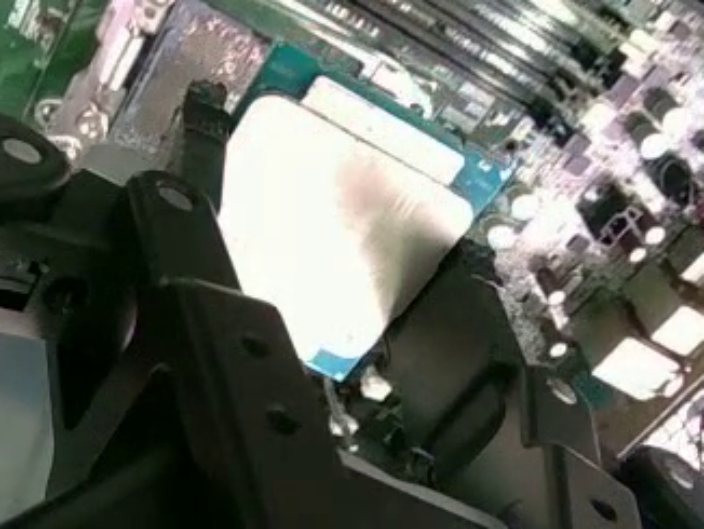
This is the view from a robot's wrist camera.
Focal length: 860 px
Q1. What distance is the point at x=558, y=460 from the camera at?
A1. 10 cm

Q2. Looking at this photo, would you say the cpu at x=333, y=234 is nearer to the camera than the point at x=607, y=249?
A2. yes

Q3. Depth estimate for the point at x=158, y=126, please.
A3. 25 cm

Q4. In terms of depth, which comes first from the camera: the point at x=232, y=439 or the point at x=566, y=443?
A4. the point at x=232, y=439

